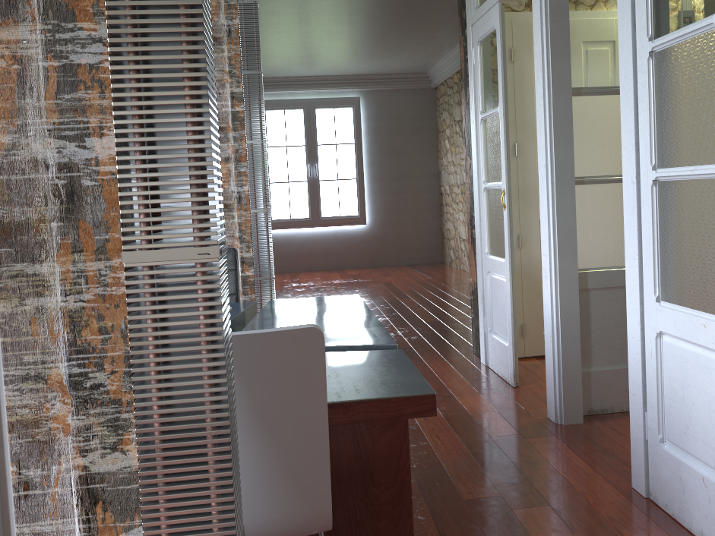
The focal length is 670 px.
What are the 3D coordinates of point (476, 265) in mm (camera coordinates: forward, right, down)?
(4539, 801, -19)

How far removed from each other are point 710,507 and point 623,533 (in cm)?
29

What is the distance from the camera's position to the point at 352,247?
10.6 m

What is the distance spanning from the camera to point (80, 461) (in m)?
0.85

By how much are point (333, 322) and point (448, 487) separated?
780 millimetres

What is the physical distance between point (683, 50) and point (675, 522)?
5.08 ft

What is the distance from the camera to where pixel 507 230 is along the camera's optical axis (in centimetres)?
379

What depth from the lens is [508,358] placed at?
3.94 meters

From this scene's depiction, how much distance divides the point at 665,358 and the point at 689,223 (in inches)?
19.3

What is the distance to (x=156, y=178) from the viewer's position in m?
0.86

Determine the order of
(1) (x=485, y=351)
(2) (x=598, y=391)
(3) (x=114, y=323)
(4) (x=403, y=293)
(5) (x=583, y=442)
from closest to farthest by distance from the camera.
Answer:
1. (3) (x=114, y=323)
2. (5) (x=583, y=442)
3. (2) (x=598, y=391)
4. (1) (x=485, y=351)
5. (4) (x=403, y=293)

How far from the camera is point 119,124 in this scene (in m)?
0.79

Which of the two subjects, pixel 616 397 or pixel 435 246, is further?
pixel 435 246

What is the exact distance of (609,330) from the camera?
3.35m

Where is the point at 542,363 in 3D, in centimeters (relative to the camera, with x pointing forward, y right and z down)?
(439, 120, 62)

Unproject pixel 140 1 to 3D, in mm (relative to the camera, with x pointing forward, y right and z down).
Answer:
(774, -254, -311)

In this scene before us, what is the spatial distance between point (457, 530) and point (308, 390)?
1327mm

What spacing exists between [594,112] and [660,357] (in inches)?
55.1

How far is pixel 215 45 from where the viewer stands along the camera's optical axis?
3.80 meters

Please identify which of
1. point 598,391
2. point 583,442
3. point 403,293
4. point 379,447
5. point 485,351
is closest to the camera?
point 379,447

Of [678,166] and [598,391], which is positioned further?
[598,391]

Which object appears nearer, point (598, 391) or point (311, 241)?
point (598, 391)

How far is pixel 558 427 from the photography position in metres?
3.22
